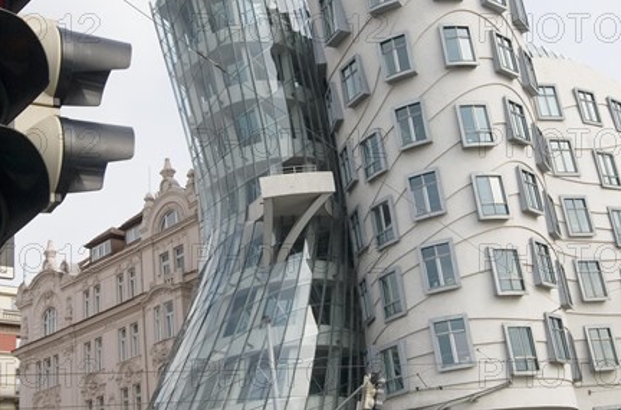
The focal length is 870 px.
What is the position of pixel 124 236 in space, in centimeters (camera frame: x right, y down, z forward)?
(-1070, 181, 5036)

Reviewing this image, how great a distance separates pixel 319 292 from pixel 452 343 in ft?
22.4

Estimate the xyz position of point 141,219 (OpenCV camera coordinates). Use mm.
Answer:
(-9361, 790, 48479)

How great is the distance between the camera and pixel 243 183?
37.0 m

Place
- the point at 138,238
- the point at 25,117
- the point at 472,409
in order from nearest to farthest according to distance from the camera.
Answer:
the point at 25,117 → the point at 472,409 → the point at 138,238

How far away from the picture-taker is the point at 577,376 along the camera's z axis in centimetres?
3127

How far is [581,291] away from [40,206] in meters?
32.5

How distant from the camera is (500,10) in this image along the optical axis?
3192 centimetres

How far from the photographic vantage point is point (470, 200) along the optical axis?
95.1 ft

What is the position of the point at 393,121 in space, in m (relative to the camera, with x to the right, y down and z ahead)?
(2.96, -2.98, 30.94)

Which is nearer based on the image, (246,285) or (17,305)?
(246,285)

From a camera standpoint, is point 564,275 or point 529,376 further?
point 564,275

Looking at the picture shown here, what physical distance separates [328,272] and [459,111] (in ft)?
27.0

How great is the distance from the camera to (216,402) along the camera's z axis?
30.3 metres

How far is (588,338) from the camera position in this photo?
3260 centimetres

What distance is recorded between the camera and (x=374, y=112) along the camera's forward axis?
104ft

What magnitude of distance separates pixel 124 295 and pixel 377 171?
21.2 m

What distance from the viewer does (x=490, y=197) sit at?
1143 inches

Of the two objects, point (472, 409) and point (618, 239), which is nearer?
point (472, 409)

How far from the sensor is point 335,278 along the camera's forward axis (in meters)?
33.7

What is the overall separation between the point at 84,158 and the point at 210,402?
1098 inches

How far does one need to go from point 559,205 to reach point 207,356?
596 inches

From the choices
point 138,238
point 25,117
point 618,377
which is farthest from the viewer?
point 138,238
